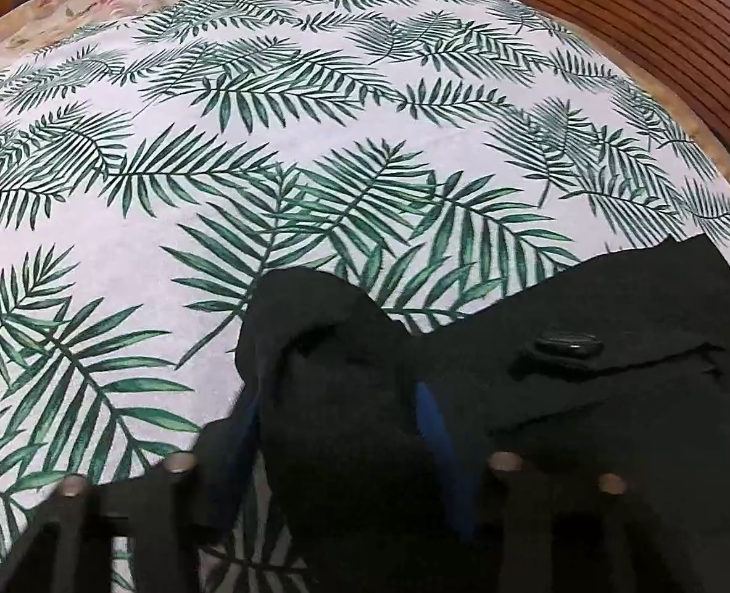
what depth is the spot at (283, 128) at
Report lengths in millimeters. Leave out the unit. 220
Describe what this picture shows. A dark gripper with blue inner pads is at a piece of black fabric lying on a white cloth printed with green palm leaves.
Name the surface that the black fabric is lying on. a white cloth with green leaves
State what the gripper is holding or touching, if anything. The gripper has a bunched-up part of the black fabric between its jaws.
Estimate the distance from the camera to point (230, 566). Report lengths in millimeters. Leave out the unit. 91
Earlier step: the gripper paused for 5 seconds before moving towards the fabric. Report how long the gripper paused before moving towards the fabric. The gripper paused for 5 seconds.
